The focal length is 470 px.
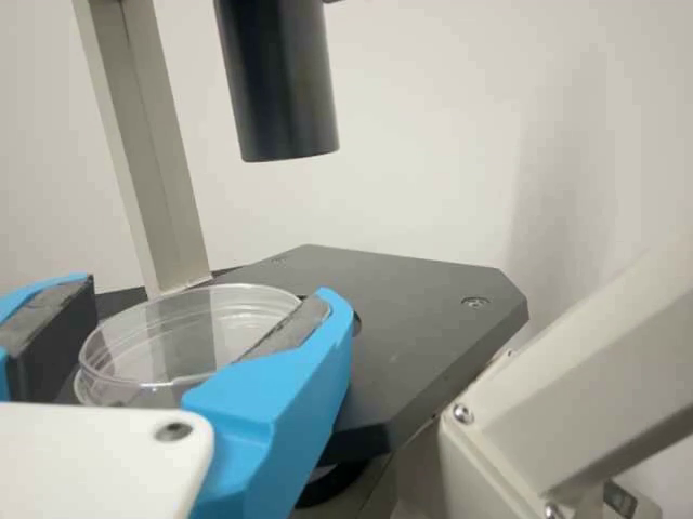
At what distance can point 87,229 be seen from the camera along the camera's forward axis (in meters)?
0.873

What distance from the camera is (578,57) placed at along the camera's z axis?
55.6 cm

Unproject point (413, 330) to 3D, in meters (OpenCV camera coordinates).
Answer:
(0.025, 0.027, 0.178)

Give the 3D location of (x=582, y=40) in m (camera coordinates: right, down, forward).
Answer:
(0.270, -0.251, 0.549)

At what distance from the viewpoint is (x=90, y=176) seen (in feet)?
2.732

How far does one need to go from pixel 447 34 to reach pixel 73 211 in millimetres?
703

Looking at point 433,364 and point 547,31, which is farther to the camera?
point 547,31

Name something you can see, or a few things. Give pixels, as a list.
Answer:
- petri dish (179, 335)

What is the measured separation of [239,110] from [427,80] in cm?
49.6

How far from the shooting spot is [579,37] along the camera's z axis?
0.549m

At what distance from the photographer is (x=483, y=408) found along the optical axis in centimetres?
14.6

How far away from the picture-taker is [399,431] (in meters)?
0.133

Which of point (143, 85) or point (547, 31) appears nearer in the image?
point (143, 85)

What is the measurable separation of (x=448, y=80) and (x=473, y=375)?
0.531 m

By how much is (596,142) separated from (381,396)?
558 millimetres

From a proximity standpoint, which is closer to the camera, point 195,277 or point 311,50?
point 311,50

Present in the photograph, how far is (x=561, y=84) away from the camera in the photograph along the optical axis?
57.2 centimetres

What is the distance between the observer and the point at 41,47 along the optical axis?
0.760 meters
